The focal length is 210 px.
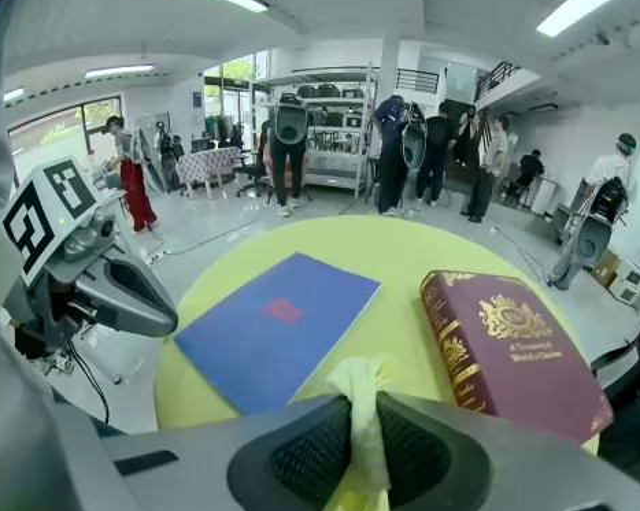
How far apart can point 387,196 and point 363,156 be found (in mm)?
1087

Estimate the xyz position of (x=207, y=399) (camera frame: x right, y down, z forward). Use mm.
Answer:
(-109, 124, 156)

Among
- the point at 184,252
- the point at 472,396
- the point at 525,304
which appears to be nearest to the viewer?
the point at 472,396

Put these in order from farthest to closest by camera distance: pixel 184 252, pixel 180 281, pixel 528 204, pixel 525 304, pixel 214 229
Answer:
pixel 528 204, pixel 214 229, pixel 184 252, pixel 180 281, pixel 525 304

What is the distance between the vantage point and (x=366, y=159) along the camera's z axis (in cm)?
314.7

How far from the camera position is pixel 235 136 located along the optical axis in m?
6.54

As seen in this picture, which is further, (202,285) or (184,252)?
(184,252)

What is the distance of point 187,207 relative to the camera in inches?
127.42

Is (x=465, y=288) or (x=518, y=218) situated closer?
(x=465, y=288)

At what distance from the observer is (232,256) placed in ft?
1.13

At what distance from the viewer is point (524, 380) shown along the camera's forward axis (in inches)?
3.84

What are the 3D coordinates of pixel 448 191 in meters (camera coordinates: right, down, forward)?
(2.187, -1.214, 3.161)

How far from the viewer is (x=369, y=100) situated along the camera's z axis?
281.5 cm

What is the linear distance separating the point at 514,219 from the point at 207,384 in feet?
14.59

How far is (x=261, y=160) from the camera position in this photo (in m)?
3.31

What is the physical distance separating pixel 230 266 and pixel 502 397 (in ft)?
1.21

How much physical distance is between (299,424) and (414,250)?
34.6 centimetres

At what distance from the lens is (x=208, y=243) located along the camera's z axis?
83.45 inches

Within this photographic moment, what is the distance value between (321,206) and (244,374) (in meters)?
2.91

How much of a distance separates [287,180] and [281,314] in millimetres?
3040

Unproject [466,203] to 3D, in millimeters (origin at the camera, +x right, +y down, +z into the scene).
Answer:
(2514, -1018, 3071)

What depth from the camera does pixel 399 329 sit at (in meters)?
0.21

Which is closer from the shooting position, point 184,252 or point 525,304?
point 525,304
